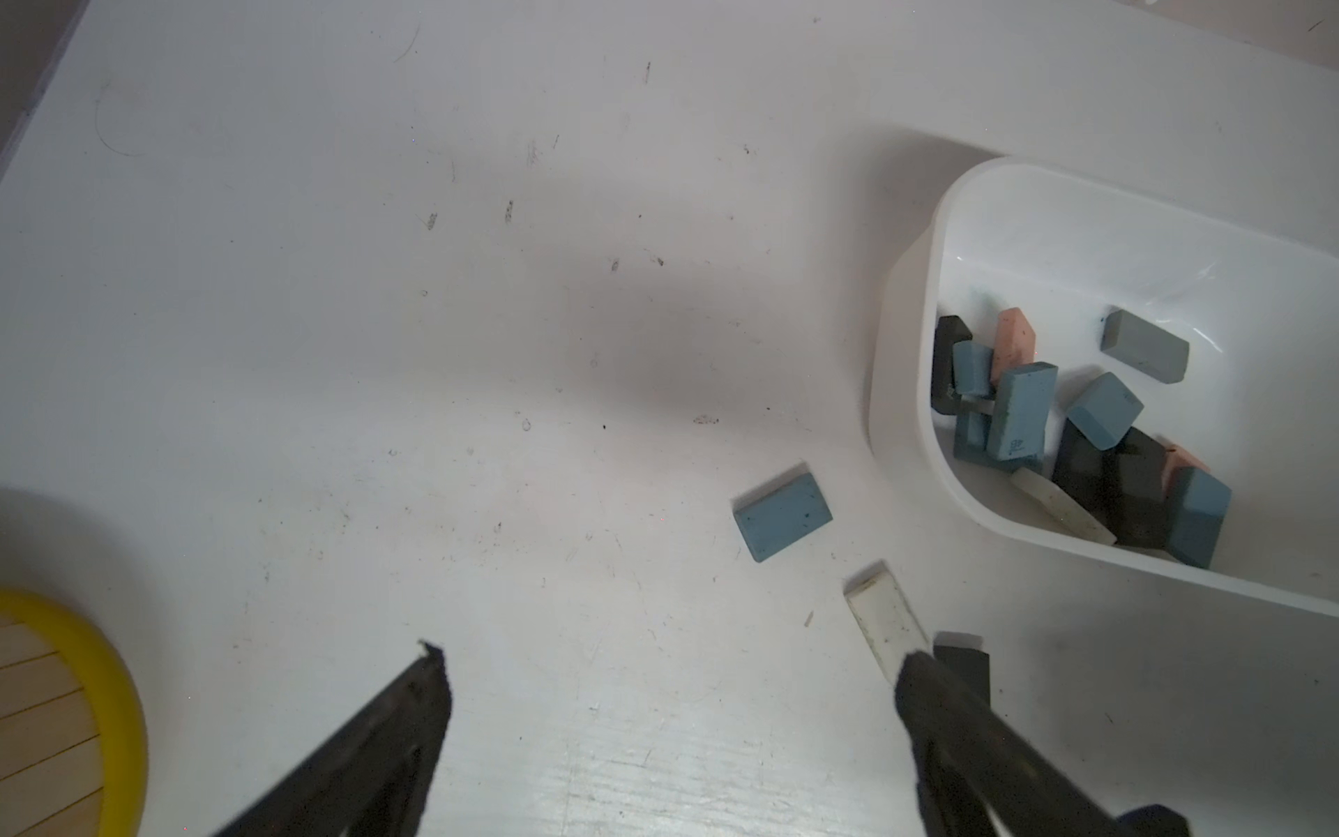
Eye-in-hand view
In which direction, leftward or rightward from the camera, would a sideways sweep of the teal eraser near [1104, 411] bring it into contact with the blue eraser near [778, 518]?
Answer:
leftward
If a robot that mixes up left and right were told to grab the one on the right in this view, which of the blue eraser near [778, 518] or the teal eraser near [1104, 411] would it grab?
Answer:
the blue eraser
